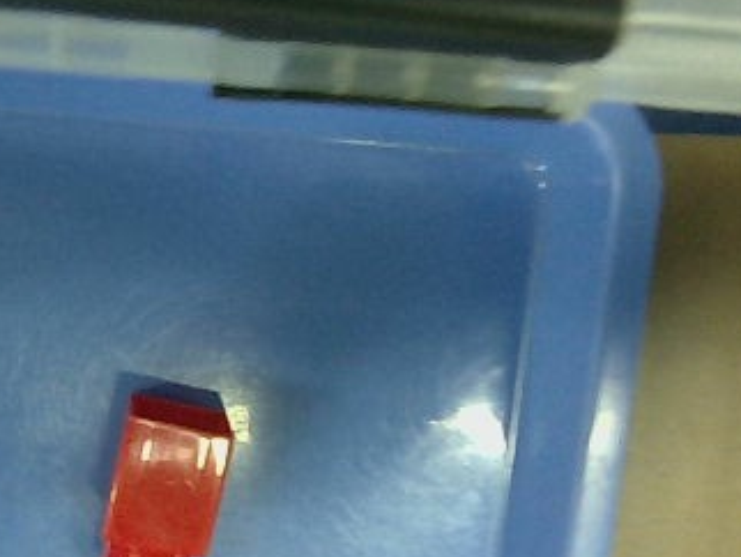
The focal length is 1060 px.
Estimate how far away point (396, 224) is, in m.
0.341
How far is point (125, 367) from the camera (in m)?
0.341
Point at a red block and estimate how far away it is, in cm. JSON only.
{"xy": [178, 443], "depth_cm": 32.0}
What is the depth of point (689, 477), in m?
0.370
